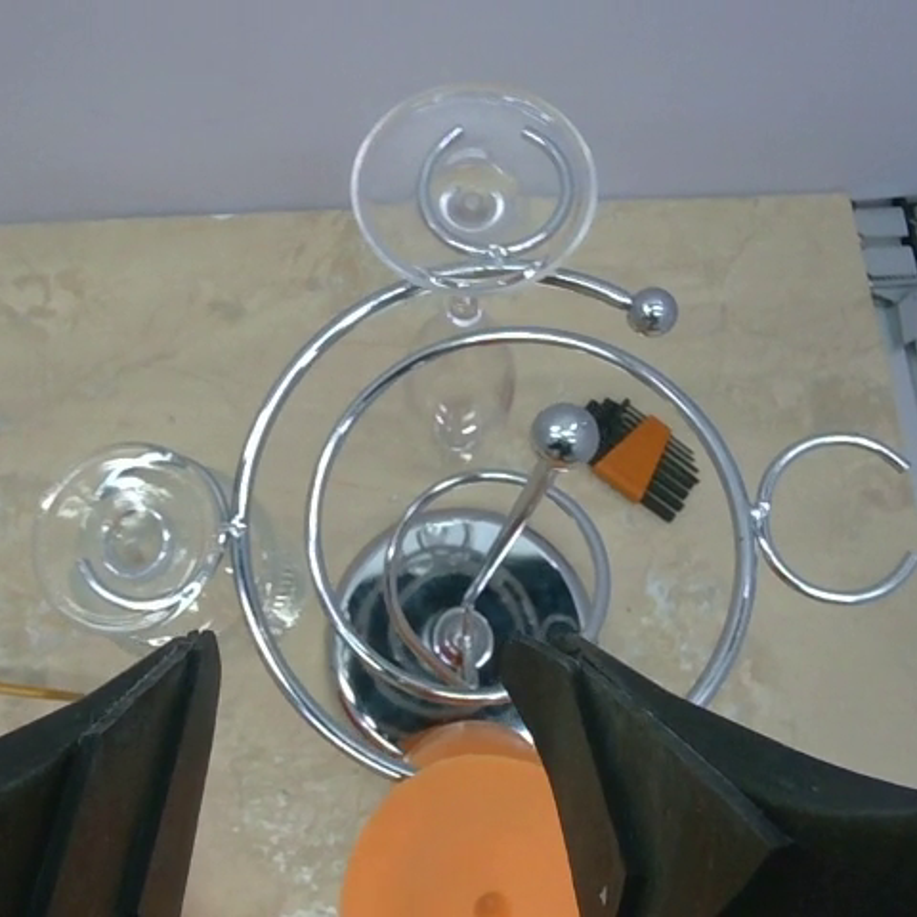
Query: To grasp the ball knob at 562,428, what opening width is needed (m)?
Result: The breadth of the ball knob at 562,428 is about 0.014 m.
